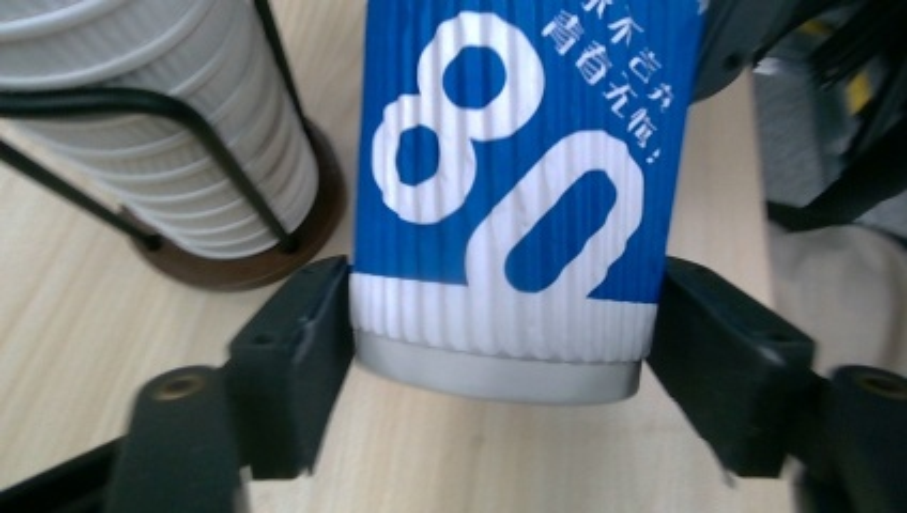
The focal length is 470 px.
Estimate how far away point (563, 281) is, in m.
0.070
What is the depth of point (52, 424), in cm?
19.9
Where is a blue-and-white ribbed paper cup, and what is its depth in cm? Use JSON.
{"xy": [527, 95], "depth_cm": 6.6}
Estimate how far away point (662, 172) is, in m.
0.072
